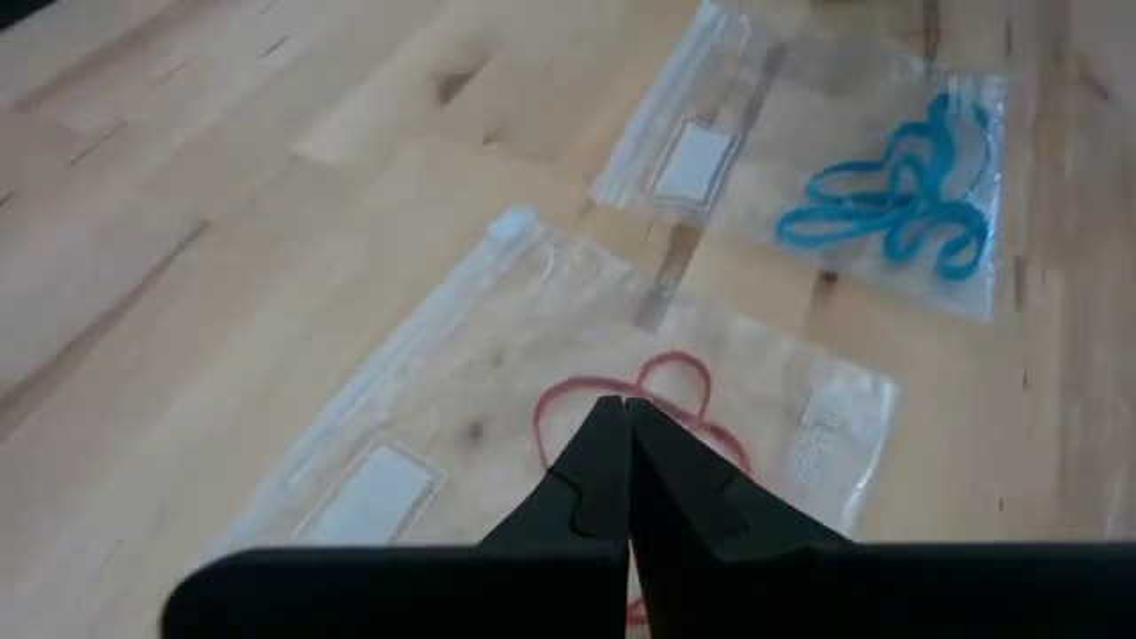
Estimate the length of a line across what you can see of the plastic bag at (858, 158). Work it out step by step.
Physical size ≈ 16.1 cm
Edge pixels: (646, 95), (998, 200)
Size in pixels = √((998 − 646)² + (200 − 95)²) = 367 px
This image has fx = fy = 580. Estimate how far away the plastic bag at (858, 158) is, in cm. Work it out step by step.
Distance from the camera = focal length × physical size ÷ size in pixels = 580 × 16.1 ÷ 367 = 25.4 cm
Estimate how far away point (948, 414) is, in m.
0.191
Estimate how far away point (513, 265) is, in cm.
21.7
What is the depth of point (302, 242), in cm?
21.9
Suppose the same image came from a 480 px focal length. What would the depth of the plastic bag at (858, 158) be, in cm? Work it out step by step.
Distance from the camera = focal length × physical size ÷ size in pixels = 480 × 16.1 ÷ 367 = 21.1 cm
